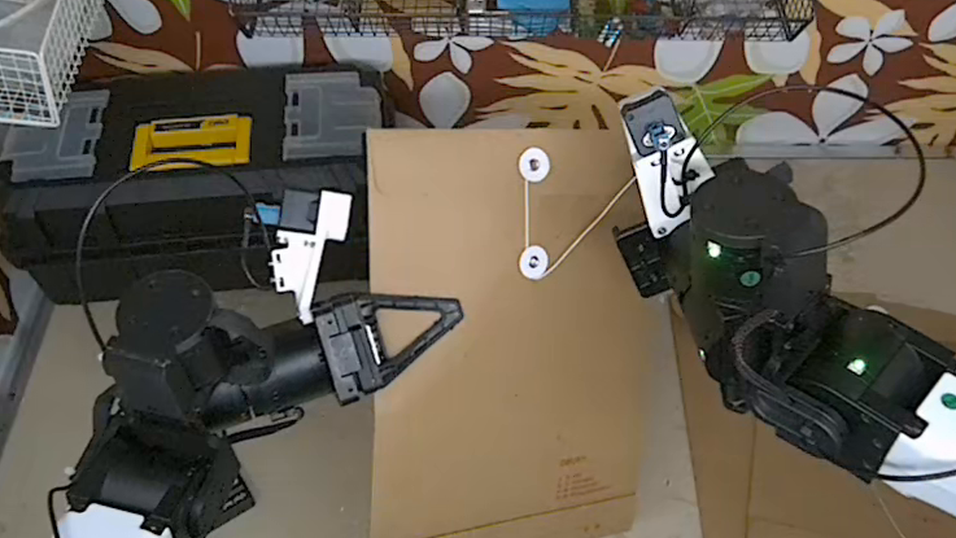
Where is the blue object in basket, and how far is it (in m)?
(538, 5), 0.961 m
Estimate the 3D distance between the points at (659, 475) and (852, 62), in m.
0.572
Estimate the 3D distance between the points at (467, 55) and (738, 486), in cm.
58.9
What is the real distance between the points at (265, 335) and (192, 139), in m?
0.453
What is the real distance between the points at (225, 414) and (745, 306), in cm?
33.2
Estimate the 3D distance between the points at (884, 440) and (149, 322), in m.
0.407
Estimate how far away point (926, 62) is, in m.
1.164
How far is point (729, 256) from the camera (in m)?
0.503
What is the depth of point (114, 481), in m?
0.561
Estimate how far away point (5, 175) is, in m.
0.964
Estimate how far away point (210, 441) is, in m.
0.589
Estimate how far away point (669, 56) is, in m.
1.161
